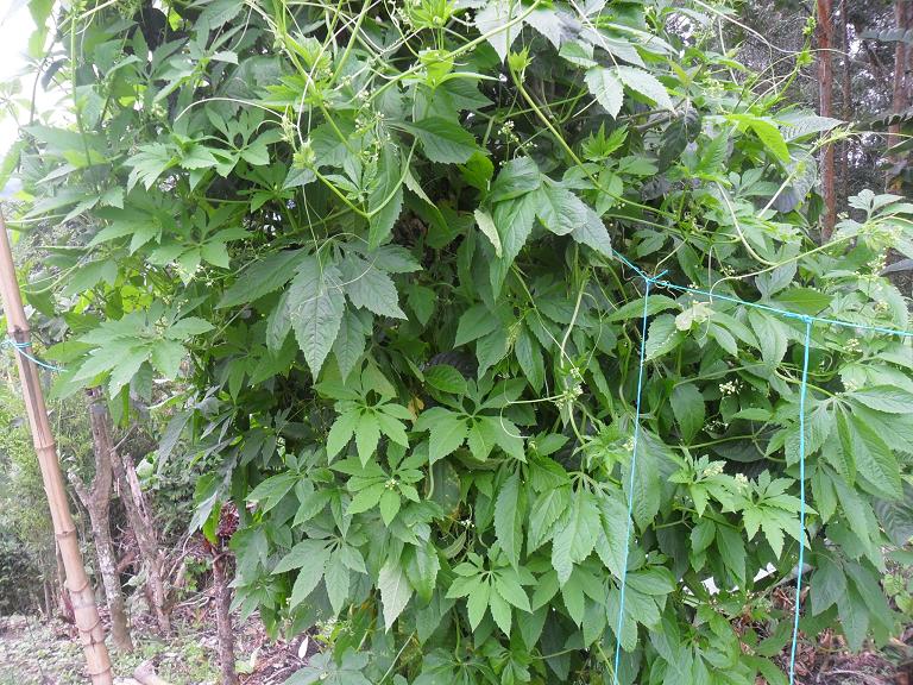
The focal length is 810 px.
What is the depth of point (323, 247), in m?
1.129
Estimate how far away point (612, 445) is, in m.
1.145
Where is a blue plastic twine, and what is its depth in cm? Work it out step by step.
Position in the image: (635, 458)
Edge pixels: (617, 683), (649, 276)
Size in pixels = sqrt((649 - 617)^2 + (683 - 276)^2) = 408 px
True size ≈ 58.6 cm
Depth = focal length * true size / size in pixels = 810 * 58.6 / 408 = 116.3 cm
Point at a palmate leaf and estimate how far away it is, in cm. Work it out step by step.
Position in the image: (315, 309)
Edge pixels: (315, 257), (315, 377)
Size in pixels = 377 - 257 = 120 px
True size ≈ 15.5 cm
Depth = focal length * true size / size in pixels = 810 * 15.5 / 120 = 104.6 cm
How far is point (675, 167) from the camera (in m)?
1.185
